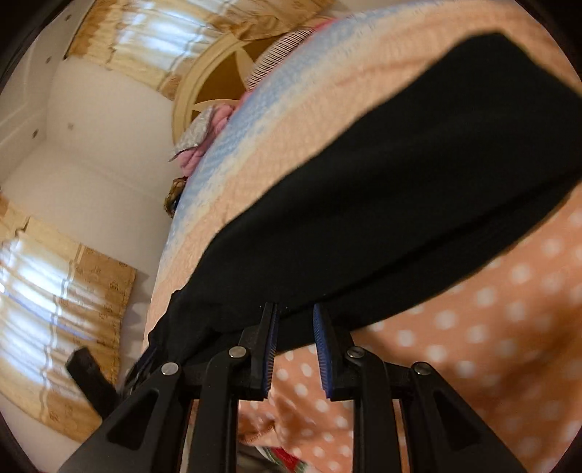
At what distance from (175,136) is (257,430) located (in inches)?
83.59

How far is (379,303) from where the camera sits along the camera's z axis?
0.389 feet

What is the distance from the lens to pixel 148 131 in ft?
4.996

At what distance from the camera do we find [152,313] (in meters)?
0.749

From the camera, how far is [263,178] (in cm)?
34.1

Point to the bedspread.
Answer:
(473, 345)

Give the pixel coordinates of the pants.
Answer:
(418, 174)

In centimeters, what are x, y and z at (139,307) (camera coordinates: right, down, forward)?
(-123.0, 46.4, 144.8)

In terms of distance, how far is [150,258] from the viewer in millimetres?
1723

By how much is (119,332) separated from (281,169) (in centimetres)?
167.0

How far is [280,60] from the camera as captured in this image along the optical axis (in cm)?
100.5

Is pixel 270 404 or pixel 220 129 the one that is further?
pixel 220 129

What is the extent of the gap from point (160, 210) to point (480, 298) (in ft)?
8.132

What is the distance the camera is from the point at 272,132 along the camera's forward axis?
0.431 meters

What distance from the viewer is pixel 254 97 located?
0.931 meters

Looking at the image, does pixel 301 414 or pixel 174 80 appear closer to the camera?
pixel 301 414

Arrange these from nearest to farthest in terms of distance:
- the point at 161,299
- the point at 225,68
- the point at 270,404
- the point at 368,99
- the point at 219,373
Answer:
the point at 219,373 < the point at 270,404 < the point at 368,99 < the point at 161,299 < the point at 225,68

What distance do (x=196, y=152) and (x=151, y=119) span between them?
0.803 meters

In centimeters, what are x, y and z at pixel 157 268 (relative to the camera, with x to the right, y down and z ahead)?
(-120.4, 16.1, 173.4)
